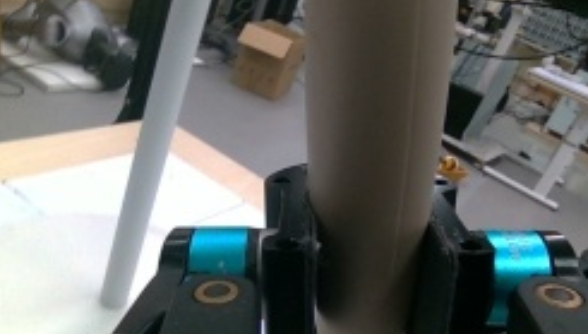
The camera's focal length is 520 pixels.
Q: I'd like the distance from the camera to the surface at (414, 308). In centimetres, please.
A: 9.2
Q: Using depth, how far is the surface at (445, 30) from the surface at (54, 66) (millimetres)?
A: 2461
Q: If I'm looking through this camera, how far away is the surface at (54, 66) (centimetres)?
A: 226.4
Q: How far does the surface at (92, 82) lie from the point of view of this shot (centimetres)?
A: 231.5
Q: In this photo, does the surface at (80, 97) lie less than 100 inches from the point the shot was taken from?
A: yep
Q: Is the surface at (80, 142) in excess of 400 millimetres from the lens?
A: yep
